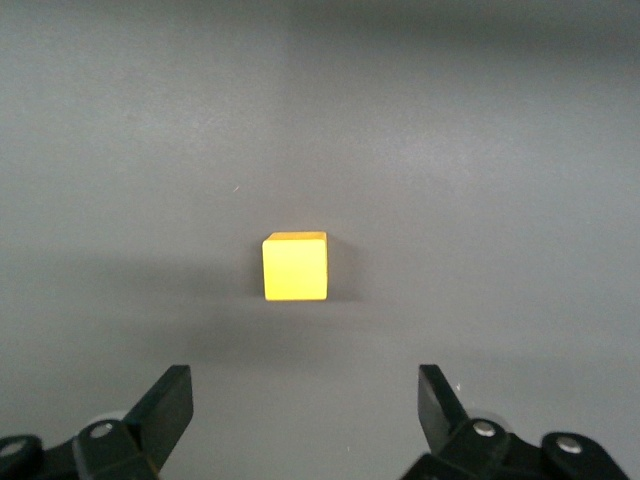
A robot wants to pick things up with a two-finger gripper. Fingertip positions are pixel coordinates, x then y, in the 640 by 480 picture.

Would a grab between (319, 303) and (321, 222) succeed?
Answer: Yes

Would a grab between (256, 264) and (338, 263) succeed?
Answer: Yes

